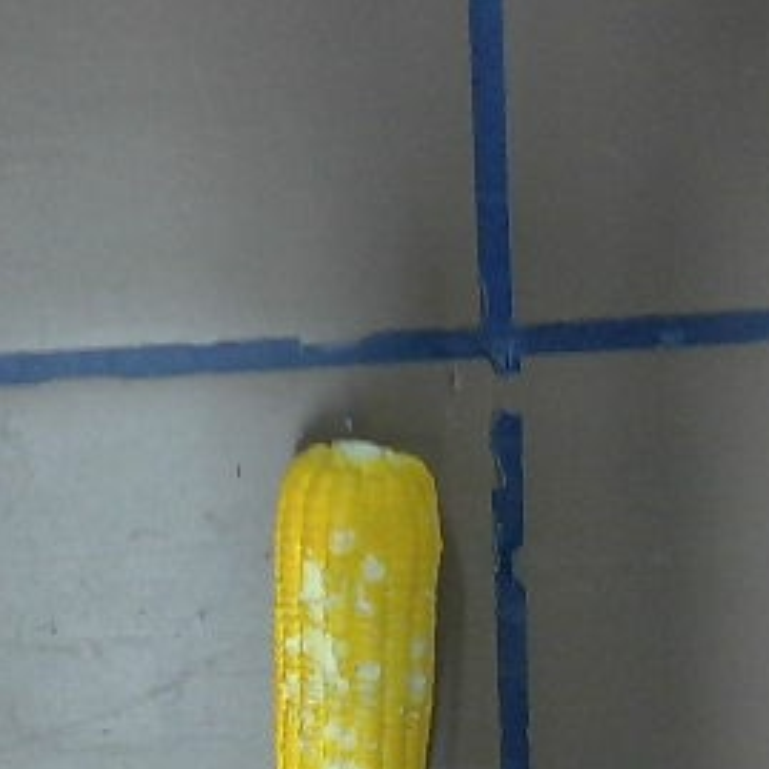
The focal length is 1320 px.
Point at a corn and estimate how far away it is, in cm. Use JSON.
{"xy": [355, 507], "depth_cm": 37.6}
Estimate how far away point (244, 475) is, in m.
0.42
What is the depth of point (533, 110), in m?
0.39
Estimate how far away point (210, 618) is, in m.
0.43
